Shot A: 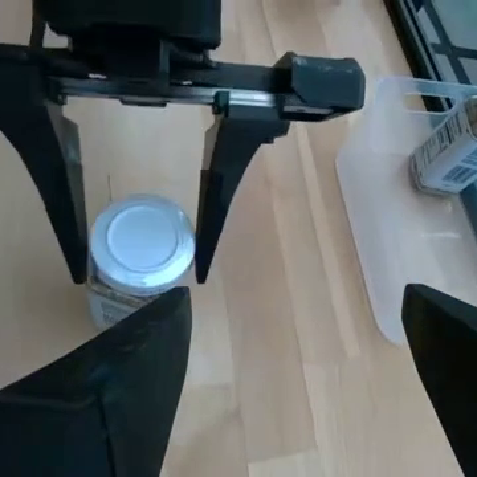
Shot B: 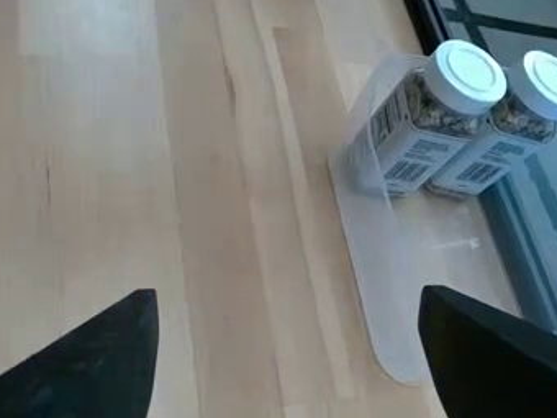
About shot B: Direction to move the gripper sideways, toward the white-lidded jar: right.
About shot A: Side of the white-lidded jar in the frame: left.
